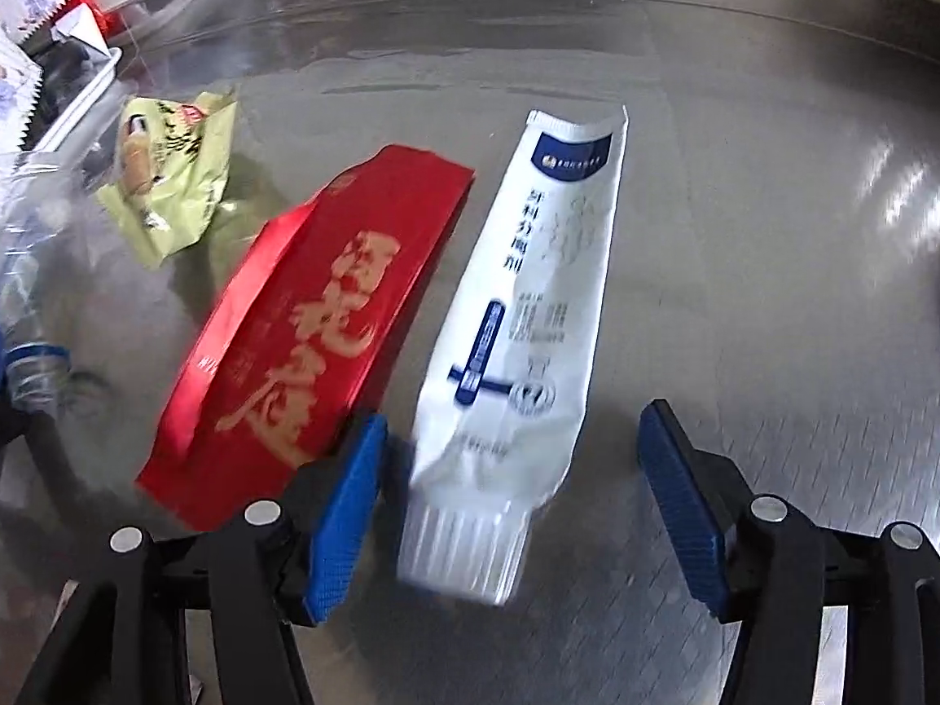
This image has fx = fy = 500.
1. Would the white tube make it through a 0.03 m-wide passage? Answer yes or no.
No.
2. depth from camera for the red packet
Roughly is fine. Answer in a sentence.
The distance between the camera and the red packet comes out to 0.13 m.
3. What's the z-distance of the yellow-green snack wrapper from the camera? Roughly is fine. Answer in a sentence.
The distance between the lens and the yellow-green snack wrapper is 0.15 m.
